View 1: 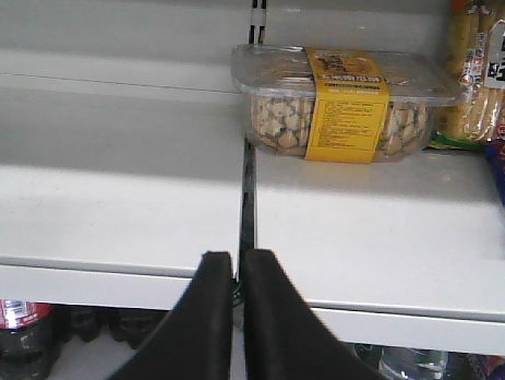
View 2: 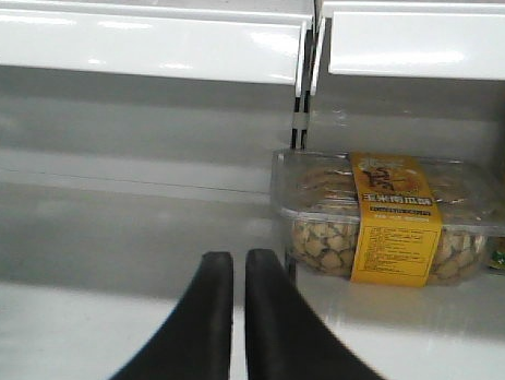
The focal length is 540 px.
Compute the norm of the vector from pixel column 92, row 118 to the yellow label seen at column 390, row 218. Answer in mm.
About 386 millimetres.
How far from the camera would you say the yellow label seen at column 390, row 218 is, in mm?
503 millimetres from the camera.
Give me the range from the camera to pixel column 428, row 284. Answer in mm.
That's 554 millimetres.
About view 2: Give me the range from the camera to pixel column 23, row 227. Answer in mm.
Depth: 633 millimetres.
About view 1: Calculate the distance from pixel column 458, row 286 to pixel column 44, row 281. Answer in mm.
319 millimetres
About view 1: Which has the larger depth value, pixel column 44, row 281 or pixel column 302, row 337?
Pixel column 44, row 281 sits farther back.
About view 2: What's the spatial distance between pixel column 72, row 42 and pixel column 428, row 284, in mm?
I get 427 millimetres.
